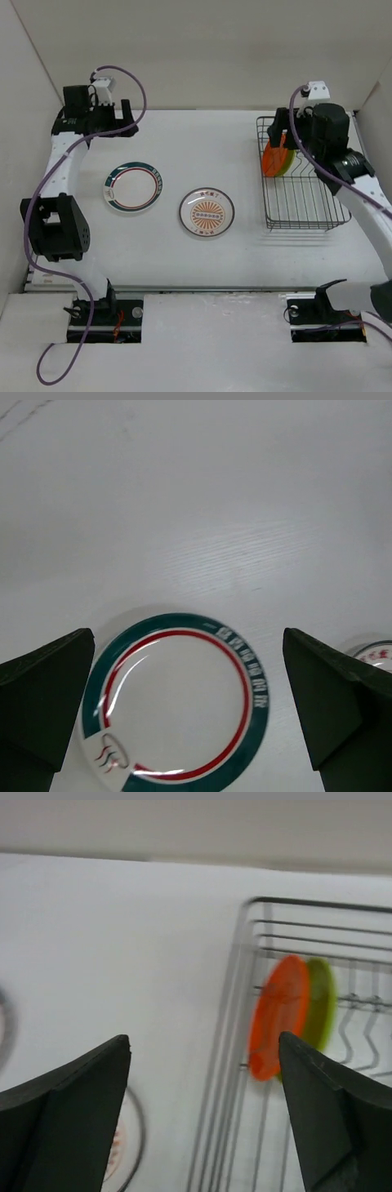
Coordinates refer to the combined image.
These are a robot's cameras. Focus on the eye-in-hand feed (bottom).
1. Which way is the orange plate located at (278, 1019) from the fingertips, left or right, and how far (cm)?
right 7.4 centimeters
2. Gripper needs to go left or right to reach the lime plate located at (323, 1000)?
right
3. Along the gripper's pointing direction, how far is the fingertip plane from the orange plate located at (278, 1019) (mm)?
127 millimeters
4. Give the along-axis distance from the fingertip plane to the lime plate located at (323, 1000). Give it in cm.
11.5 centimeters
